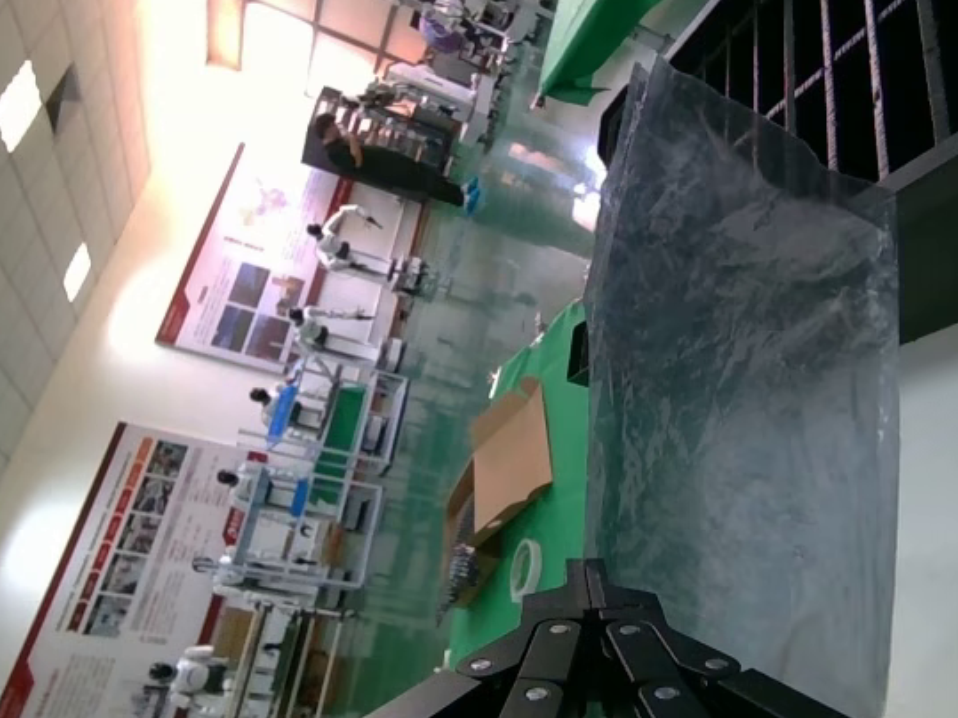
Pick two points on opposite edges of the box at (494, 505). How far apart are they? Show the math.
Physical span ≈ 43.1 cm
Edge pixels: (463, 605), (534, 380)
Span in the image = √((534 − 463)² + (605 − 380)²) = 236 px
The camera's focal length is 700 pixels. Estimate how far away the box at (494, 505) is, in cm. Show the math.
Depth = focal length × physical span / span in the image = 700 × 43.1 / 236 = 127.8 cm
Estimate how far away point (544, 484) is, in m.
1.098
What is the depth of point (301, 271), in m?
8.287
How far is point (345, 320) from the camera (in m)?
7.851
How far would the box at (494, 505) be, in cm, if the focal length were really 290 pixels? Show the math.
Depth = focal length × physical span / span in the image = 290 × 43.1 / 236 = 53.0 cm
